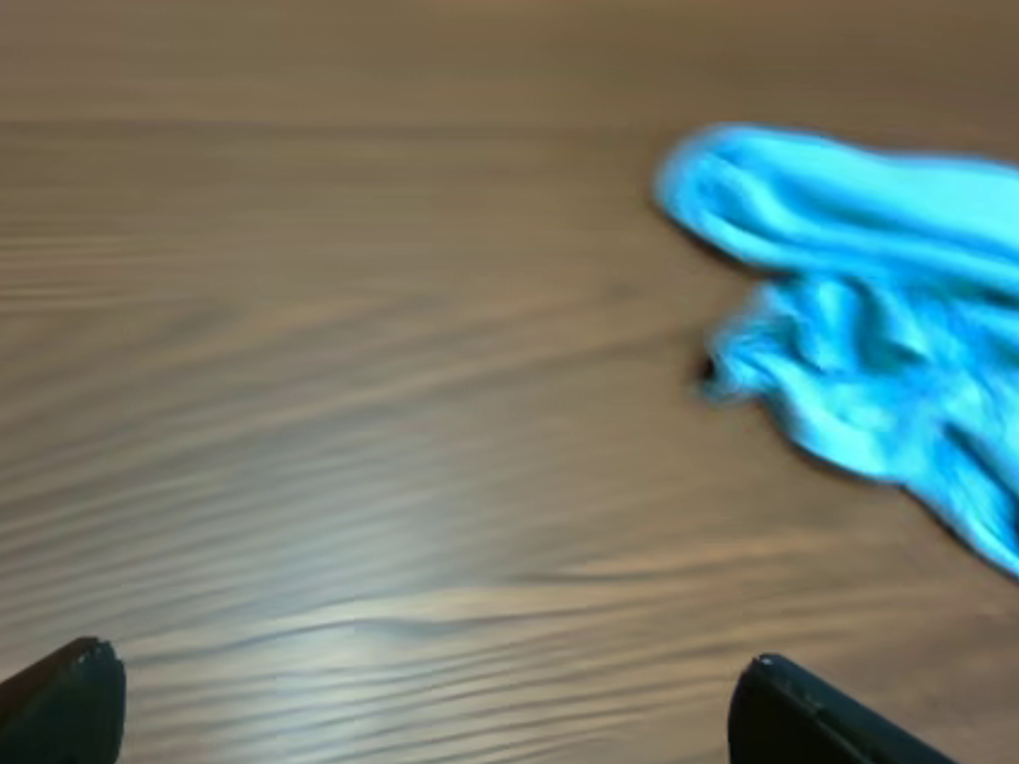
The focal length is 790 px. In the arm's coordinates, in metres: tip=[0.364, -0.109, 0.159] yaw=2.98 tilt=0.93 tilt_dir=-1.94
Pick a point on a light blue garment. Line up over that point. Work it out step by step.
Light blue garment: at (969, 340)
Spot straight below the gripper: (284, 741)
Error right in the image ≈ 0.302 m
Error up in the image ≈ 0.177 m
Image right, in the arm's axes = (cos(yaw), sin(yaw)) = (cos(2.98), sin(2.98)) = (-0.987, 0.161)
Image up, in the arm's axes = (-sin(yaw), cos(yaw)) = (-0.161, -0.987)
Move = error right * image right + error up * image up = 0.302 * (-0.987, 0.161) + 0.177 * (-0.161, -0.987) = (-0.327, -0.126) m
New position = tip + move = (0.364, -0.109) + (-0.327, -0.126) = (0.037, -0.235) m
Distance to move = sqrt((-0.327)^2 + (-0.126)^2) = 0.350 m
Lined up to begin with (within 0.02 m)? 0.350 >= 0.02, so no
